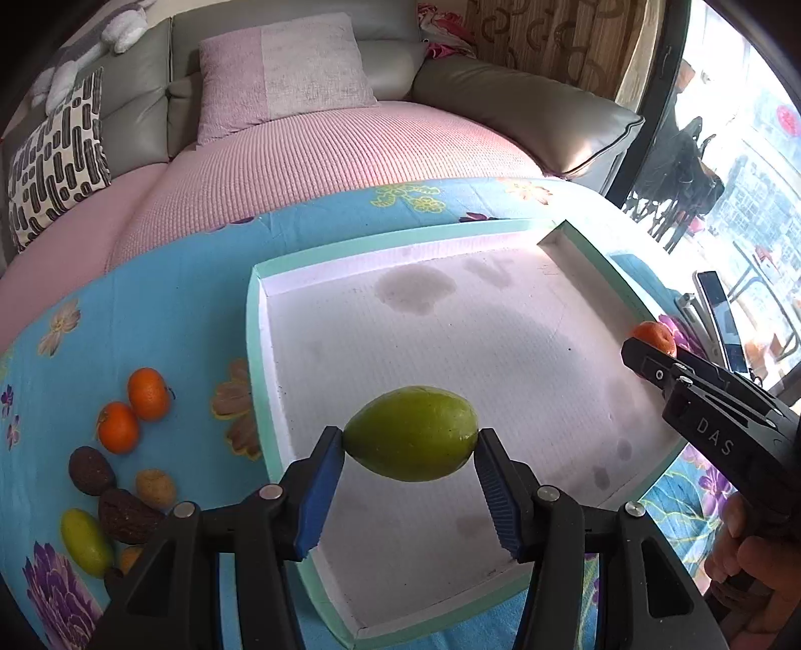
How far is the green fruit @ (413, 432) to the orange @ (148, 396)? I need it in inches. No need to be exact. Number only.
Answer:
6
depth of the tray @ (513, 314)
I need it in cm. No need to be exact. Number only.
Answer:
22
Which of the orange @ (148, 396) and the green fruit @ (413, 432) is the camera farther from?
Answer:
orange
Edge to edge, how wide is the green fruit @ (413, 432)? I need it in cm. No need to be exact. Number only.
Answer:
4
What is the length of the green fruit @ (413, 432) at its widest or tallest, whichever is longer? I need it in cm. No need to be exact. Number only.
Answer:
5
